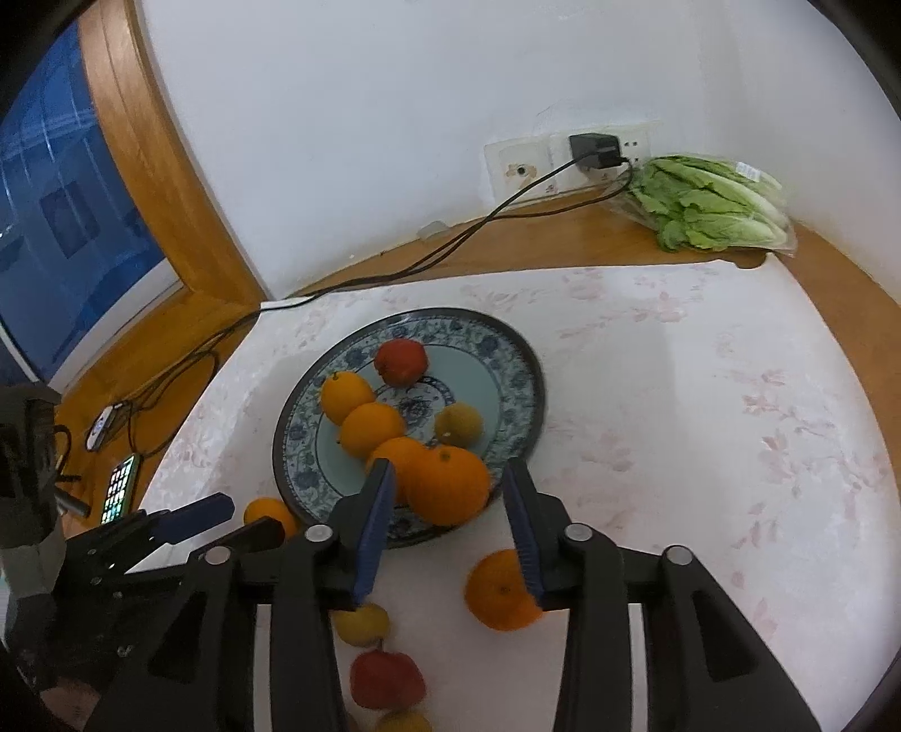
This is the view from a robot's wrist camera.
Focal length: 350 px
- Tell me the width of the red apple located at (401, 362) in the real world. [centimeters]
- Approx. 3 centimeters
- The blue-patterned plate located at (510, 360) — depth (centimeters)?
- Approx. 21 centimeters
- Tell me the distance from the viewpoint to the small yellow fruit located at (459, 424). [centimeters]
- Approx. 18 centimeters
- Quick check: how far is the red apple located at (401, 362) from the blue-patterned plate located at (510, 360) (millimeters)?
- Approx. 66 millimeters
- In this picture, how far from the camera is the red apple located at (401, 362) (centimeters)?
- Approx. 21 centimeters
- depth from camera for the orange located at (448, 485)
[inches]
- Approx. 5 inches
